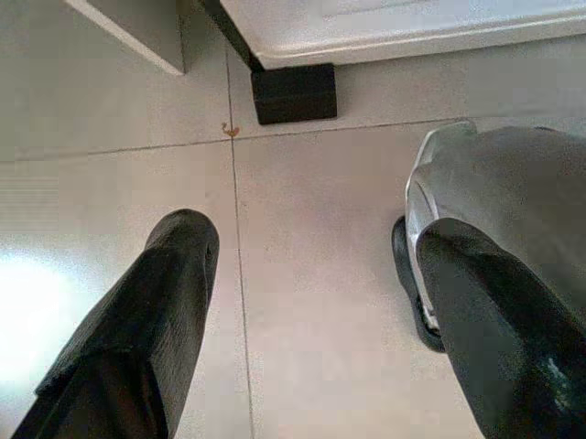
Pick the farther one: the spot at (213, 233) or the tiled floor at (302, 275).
The tiled floor at (302, 275) is more distant.
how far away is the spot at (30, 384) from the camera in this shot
Close to 602 mm.
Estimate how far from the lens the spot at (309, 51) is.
449 mm or so.
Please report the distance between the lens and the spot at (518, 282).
Somewhere near 66 mm.
